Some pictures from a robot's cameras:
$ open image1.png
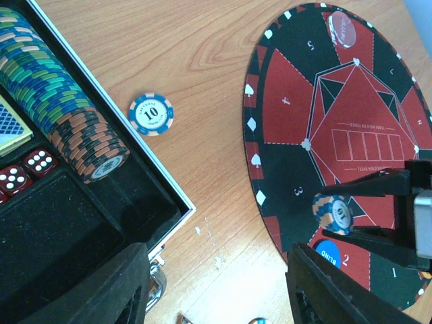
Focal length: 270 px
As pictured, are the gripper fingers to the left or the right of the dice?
right
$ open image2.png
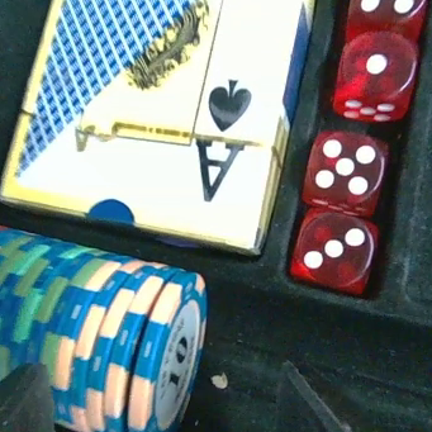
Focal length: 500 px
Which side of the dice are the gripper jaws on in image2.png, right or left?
left
